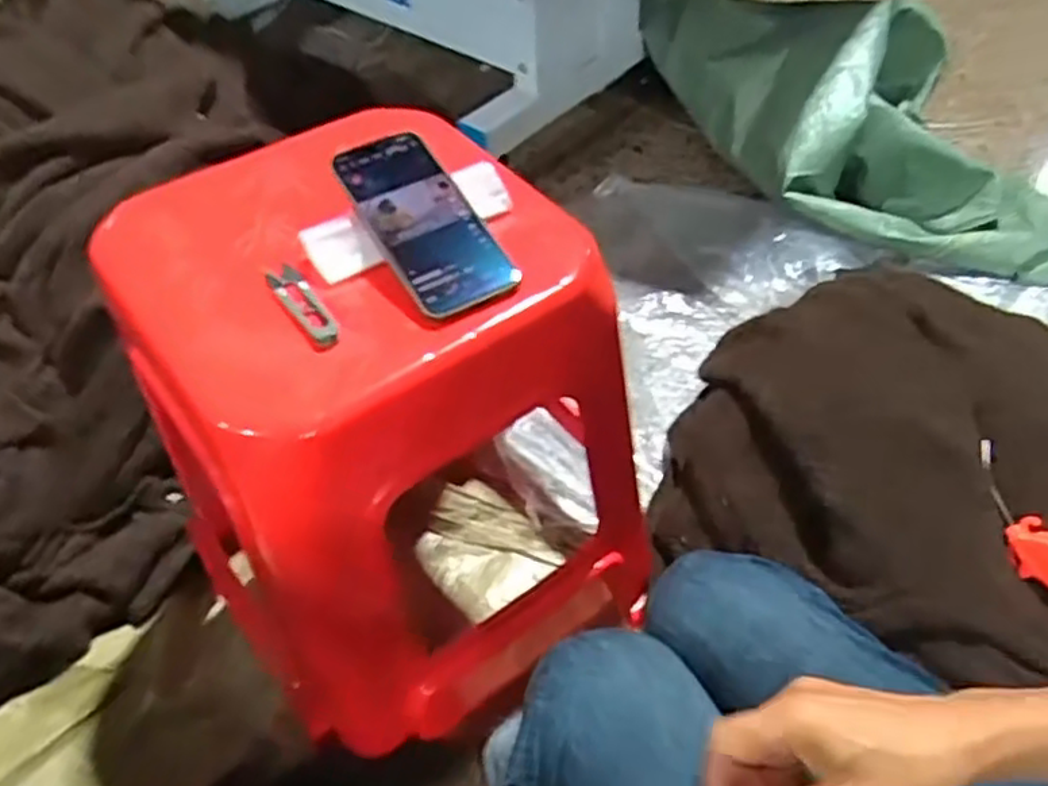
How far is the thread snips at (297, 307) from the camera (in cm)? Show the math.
Edge pixels: (277, 270), (332, 346)
Real size parallel to the image plane: about 6.5 cm
Size in the image = sqrt((332 - 277)^2 + (346 - 270)^2) = 94 px
Focal length: about 820 px
Depth = focal length * real size / size in the image = 820 * 6.5 / 94 = 56.7 cm
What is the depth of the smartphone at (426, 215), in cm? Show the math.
Edge pixels: (370, 142), (480, 305)
Real size parallel to the image plane: about 14.0 cm
Size in the image = sqrt((480 - 370)^2 + (305 - 142)^2) = 197 px
Depth = focal length * real size / size in the image = 820 * 14.0 / 197 = 58.3 cm
